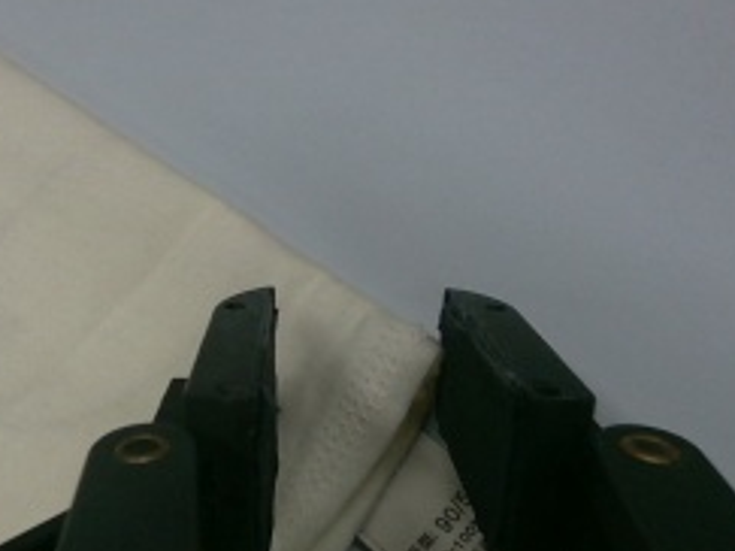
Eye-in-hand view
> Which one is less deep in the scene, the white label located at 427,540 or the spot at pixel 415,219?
The white label located at 427,540, it seems.
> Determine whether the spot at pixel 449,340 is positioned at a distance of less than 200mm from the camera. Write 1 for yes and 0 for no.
1
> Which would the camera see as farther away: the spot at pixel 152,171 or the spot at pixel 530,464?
It would be the spot at pixel 152,171.
